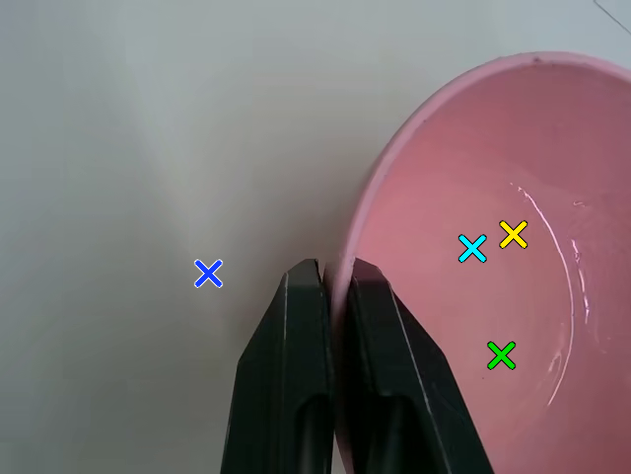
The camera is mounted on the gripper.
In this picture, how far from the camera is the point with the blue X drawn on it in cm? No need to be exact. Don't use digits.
fourteen centimetres
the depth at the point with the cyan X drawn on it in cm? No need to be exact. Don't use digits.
thirteen centimetres
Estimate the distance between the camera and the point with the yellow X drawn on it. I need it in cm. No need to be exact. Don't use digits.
fourteen centimetres
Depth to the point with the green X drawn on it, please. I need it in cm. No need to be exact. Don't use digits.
fourteen centimetres
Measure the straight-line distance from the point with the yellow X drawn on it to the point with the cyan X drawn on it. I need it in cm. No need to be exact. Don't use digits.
two centimetres
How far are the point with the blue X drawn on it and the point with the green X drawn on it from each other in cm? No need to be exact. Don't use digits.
eleven centimetres
